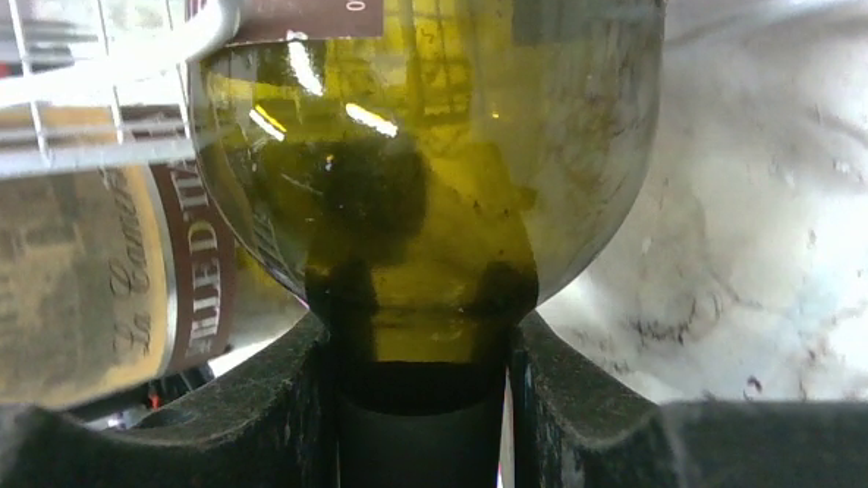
<question>Is the cream label located at x=6, y=286's pixel column index in the image lower than the green wine bottle located at x=417, y=154's?</question>
<answer>yes</answer>
<question>If this image were a map with north pointing down, which of the cream label located at x=6, y=286 or the green wine bottle located at x=417, y=154 would lie further north?</question>
<answer>the cream label</answer>
<question>If the image is turned a quarter turn clockwise, does the cream label located at x=6, y=286 end up lower or higher than the green wine bottle located at x=417, y=154?</question>
<answer>higher</answer>
